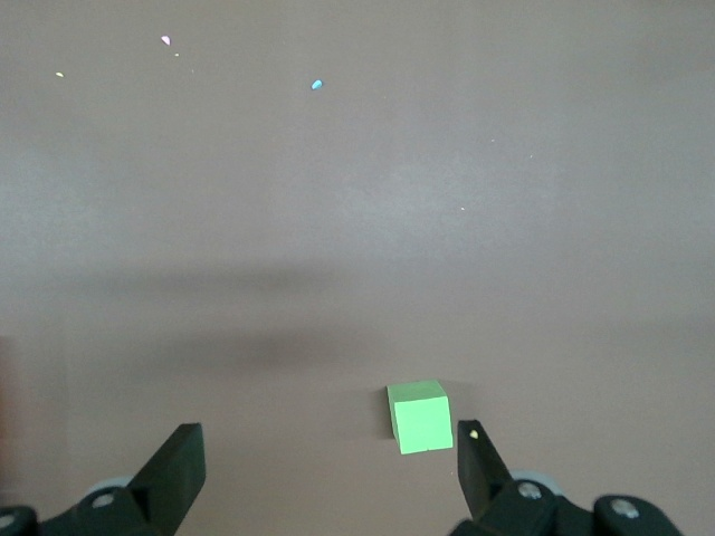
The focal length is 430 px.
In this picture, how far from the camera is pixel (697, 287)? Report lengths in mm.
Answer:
528 millimetres
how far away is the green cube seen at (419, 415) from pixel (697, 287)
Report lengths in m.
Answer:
0.382 metres
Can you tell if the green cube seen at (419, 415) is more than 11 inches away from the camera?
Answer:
yes
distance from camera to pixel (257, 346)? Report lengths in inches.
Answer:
20.3 inches
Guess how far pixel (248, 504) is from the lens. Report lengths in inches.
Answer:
20.9 inches
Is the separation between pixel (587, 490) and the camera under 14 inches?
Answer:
no
